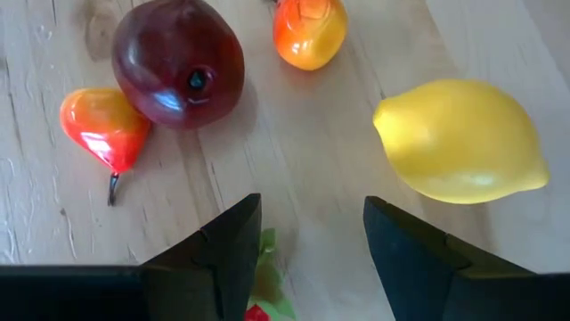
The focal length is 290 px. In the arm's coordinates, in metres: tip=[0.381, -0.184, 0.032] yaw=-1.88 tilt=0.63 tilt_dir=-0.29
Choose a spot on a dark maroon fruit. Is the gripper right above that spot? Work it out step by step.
Dark maroon fruit: pixel (178, 61)
Going straight down, the gripper lands at: (311, 217)
Error right in the picture ≈ -0.045 m
Error up in the picture ≈ 0.045 m
Picture right, in the arm's axes = (cos(yaw), sin(yaw)) = (cos(-1.88), sin(-1.88)) = (-0.304, -0.953)
Picture up, in the arm's axes = (-sin(yaw), cos(yaw)) = (0.953, -0.304)
Move = error right × picture right + error up × picture up = -0.045 × (-0.304, -0.953) + 0.045 × (0.953, -0.304) = (0.057, 0.029) m
Goal = tip + move = (0.381, -0.184) + (0.057, 0.029) = (0.438, -0.155) m
Length of the move = √(0.057² + 0.029²) = 0.064 m
Lined up (within 0.02 m)? 0.064 ≥ 0.02, so no
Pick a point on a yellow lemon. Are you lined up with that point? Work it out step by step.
Yellow lemon: pixel (459, 141)
Going straight down, the gripper lands at: (311, 217)
Error right in the picture ≈ 0.046 m
Error up in the picture ≈ 0.020 m
Picture right, in the arm's axes = (cos(yaw), sin(yaw)) = (cos(-1.88), sin(-1.88)) = (-0.304, -0.953)
Picture up, in the arm's axes = (-sin(yaw), cos(yaw)) = (0.953, -0.304)
Move = error right × picture right + error up × picture up = 0.046 × (-0.304, -0.953) + 0.020 × (0.953, -0.304) = (0.005, -0.050) m
Goal = tip + move = (0.381, -0.184) + (0.005, -0.050) = (0.386, -0.234) m
Length of the move = √(0.005² + (-0.050)²) = 0.050 m
Lined up (within 0.02 m)? 0.050 ≥ 0.02, so no
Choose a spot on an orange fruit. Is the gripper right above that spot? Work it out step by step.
Orange fruit: pixel (310, 32)
Going straight down, the gripper lands at: (311, 217)
Error right in the picture ≈ 0.000 m
Error up in the picture ≈ 0.067 m
Picture right, in the arm's axes = (cos(yaw), sin(yaw)) = (cos(-1.88), sin(-1.88)) = (-0.304, -0.953)
Picture up, in the arm's axes = (-sin(yaw), cos(yaw)) = (0.953, -0.304)
Move = error right × picture right + error up × picture up = 0.000 × (-0.304, -0.953) + 0.067 × (0.953, -0.304) = (0.064, -0.020) m
Goal = tip + move = (0.381, -0.184) + (0.064, -0.020) = (0.445, -0.204) m
Length of the move = √(0.064² + (-0.020)²) = 0.067 m
Lined up (within 0.02 m)? 0.067 ≥ 0.02, so no
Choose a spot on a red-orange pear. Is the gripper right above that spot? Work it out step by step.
Red-orange pear: pixel (105, 125)
Going straight down, the gripper lands at: (311, 217)
Error right in the picture ≈ -0.080 m
Error up in the picture ≈ 0.032 m
Picture right, in the arm's axes = (cos(yaw), sin(yaw)) = (cos(-1.88), sin(-1.88)) = (-0.304, -0.953)
Picture up, in the arm's axes = (-sin(yaw), cos(yaw)) = (0.953, -0.304)
Move = error right × picture right + error up × picture up = -0.080 × (-0.304, -0.953) + 0.032 × (0.953, -0.304) = (0.055, 0.067) m
Goal = tip + move = (0.381, -0.184) + (0.055, 0.067) = (0.436, -0.117) m
Length of the move = √(0.055² + 0.067²) = 0.087 m
Lined up (within 0.02 m)? 0.087 ≥ 0.02, so no
